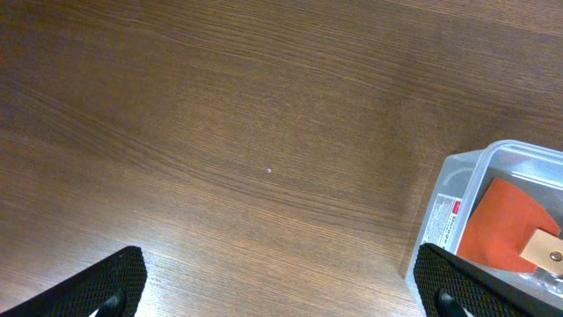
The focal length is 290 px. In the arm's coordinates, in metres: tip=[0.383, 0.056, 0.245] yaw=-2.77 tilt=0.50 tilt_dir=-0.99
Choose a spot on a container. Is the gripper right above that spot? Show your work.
Container: at (538, 168)
Where the gripper would land: (305, 193)
Error right in the image ≈ 0.248 m
Error up in the image ≈ 0.032 m
Image right, in the arm's axes = (cos(yaw), sin(yaw)) = (cos(-2.77), sin(-2.77)) = (-0.932, -0.363)
Image up, in the arm's axes = (-sin(yaw), cos(yaw)) = (0.363, -0.932)
Move = error right × image right + error up × image up = 0.248 × (-0.932, -0.363) + 0.032 × (0.363, -0.932) = (-0.220, -0.120) m
New position = tip + move = (0.383, 0.056) + (-0.220, -0.120) = (0.163, -0.064) m
Length of the move = √((-0.220)² + (-0.120)²) = 0.251 m
Lined up (within 0.02 m)? 0.251 ≥ 0.02, so no
